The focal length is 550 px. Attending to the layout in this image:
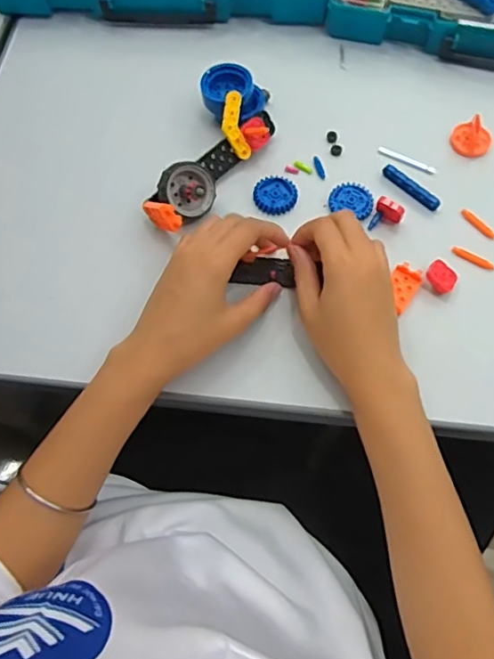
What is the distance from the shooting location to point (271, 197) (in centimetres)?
50.5

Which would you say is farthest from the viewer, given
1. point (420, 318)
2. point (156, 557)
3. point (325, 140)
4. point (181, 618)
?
point (325, 140)

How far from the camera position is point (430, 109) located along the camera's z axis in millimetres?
545

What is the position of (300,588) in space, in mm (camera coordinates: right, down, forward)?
(44, 214, 463)

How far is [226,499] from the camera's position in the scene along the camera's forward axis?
0.498 metres

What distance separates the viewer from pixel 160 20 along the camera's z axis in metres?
0.593

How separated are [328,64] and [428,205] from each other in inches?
7.79

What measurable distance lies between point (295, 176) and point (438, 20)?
0.221m

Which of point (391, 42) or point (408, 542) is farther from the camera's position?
point (391, 42)

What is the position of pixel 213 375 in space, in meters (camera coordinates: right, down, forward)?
(-0.027, 0.037, 0.445)

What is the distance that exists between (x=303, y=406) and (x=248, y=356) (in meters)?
0.060

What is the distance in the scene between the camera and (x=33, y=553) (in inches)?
16.19

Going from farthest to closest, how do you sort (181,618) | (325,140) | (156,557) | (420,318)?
(325,140)
(420,318)
(156,557)
(181,618)

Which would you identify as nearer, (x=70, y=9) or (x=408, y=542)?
(x=408, y=542)

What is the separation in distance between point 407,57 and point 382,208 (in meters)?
0.205

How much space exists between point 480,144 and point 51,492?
482 mm

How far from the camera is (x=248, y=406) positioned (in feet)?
1.460

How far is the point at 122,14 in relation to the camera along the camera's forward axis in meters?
0.588

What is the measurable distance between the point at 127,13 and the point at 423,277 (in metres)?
0.419

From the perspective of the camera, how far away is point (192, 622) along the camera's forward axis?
0.311m

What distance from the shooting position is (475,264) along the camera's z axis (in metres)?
0.481

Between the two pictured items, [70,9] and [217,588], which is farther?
[70,9]

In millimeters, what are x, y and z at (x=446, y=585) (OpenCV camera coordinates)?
(136, 174, 378)
